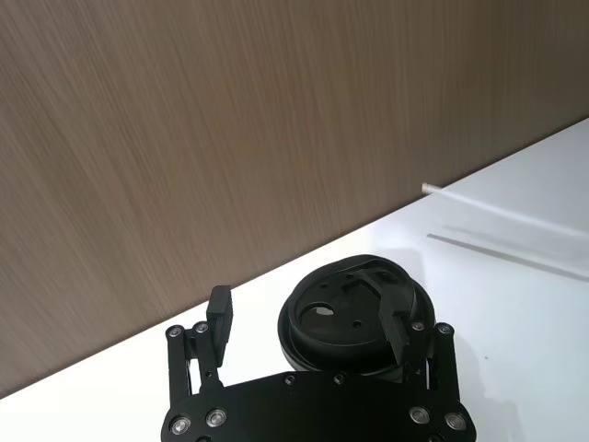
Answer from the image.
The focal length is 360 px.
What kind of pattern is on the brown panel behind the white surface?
Fine wood-grain streaks

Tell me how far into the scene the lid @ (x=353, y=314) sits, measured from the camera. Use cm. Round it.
20 centimeters

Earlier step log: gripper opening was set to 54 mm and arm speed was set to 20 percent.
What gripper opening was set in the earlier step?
The gripper opening was set to 54 mm.

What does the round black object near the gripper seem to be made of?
It seems to be made of black plastic.

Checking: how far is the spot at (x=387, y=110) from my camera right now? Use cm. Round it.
43 centimeters

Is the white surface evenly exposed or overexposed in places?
Overexposed in places

